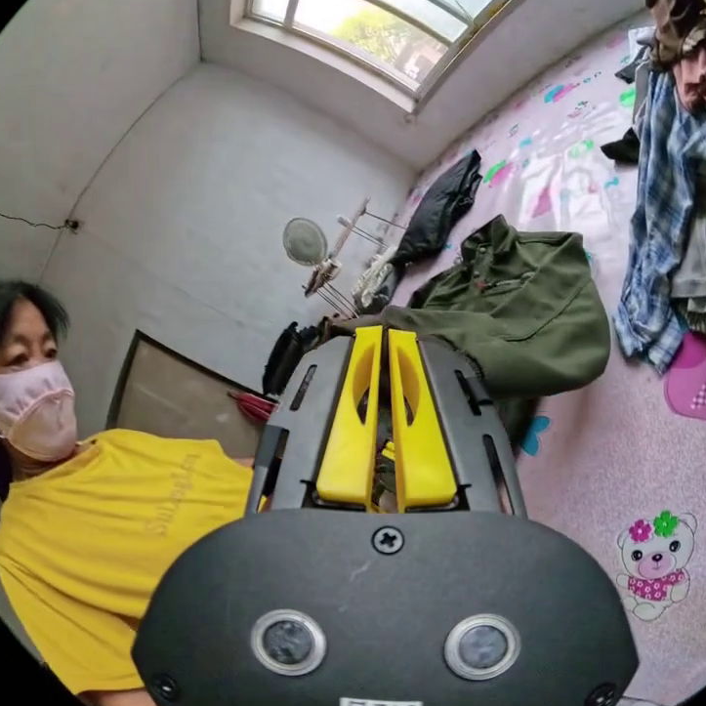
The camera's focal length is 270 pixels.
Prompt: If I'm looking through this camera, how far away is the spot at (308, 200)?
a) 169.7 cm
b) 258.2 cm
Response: a

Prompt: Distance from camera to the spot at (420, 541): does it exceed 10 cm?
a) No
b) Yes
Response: a

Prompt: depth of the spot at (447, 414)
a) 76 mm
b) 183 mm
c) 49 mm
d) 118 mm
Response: a

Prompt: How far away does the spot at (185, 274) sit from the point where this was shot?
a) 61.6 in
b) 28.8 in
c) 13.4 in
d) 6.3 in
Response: a

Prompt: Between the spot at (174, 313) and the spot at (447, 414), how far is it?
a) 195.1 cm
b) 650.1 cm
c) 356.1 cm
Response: a

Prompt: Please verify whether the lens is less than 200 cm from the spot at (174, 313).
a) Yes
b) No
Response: a

